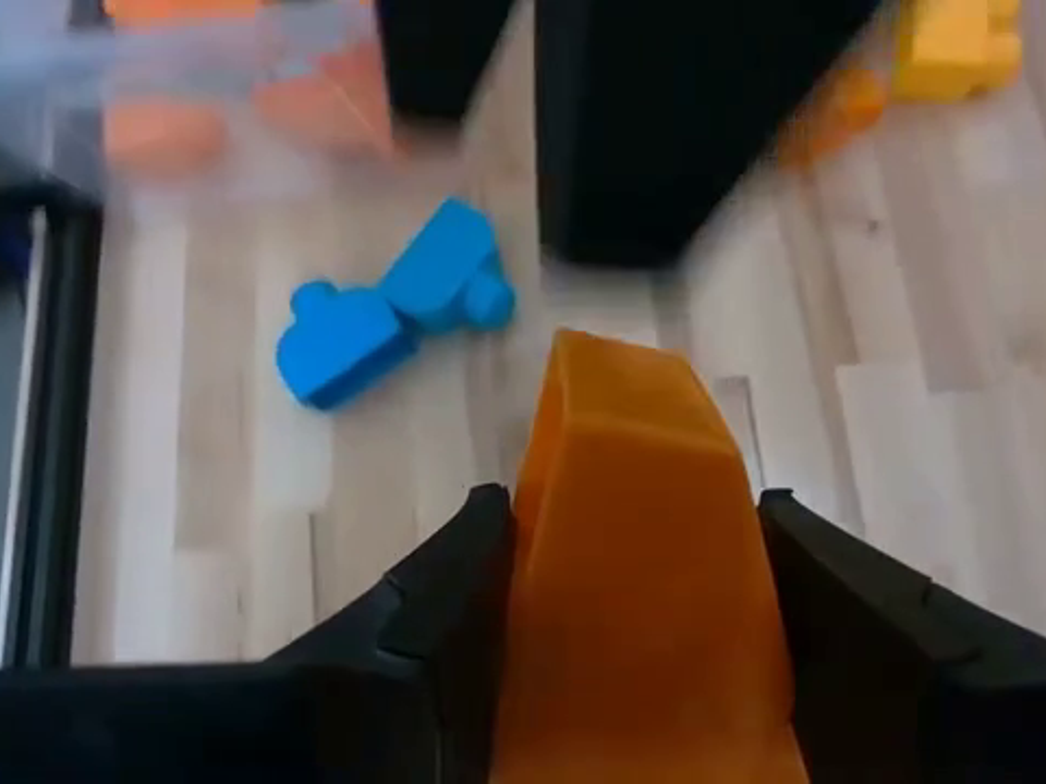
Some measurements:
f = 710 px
Input: Would a 4 inches slot accommodate the blue block at (445, 286) widthwise?
Output: Yep
Input: Estimate how far from the lens the blue block at (445, 286) is. Reply in plain English.
Output: The blue block at (445, 286) sits about 14.0 inches away.
Input: Depth estimate for the orange block at (648, 665), please. Reply in plain English.
Output: Estimated at 3.2 inches.
